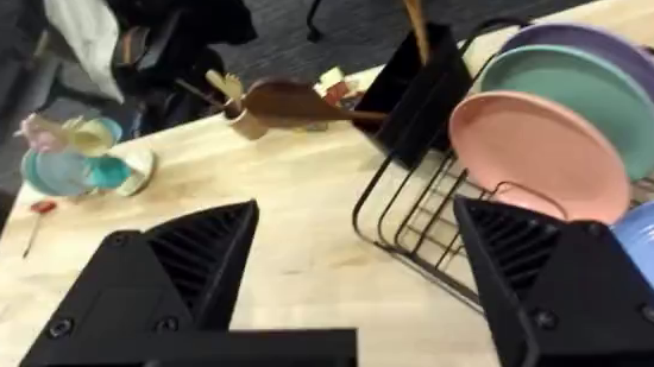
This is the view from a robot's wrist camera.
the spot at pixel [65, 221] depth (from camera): 929 mm
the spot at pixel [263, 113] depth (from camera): 450 mm
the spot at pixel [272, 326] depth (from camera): 582 mm
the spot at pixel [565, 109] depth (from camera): 342 mm
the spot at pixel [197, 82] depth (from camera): 1588 mm
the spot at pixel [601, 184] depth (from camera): 374 mm
